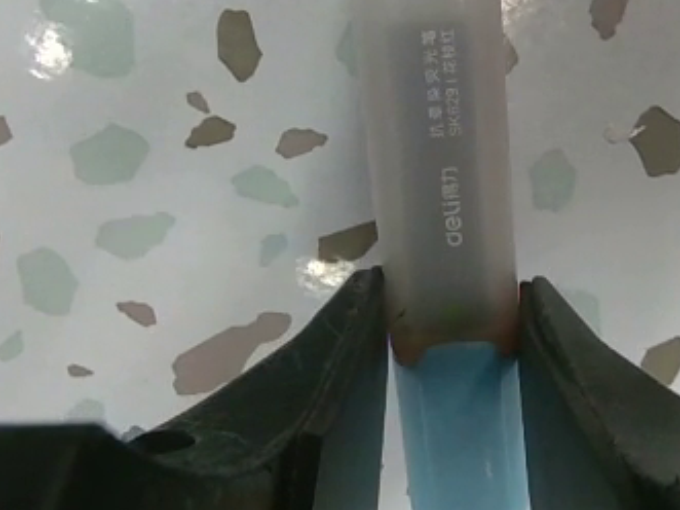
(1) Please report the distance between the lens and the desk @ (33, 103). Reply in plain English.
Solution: It's roughly 16.7 centimeters from the lens.
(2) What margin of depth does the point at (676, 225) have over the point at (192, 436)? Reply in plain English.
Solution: 9.4 centimeters behind.
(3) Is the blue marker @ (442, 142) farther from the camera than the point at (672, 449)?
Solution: Yes
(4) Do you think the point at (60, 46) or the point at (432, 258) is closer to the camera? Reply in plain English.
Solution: I'd say the point at (432, 258).
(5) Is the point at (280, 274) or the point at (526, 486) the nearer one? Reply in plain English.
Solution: The point at (526, 486), it seems.
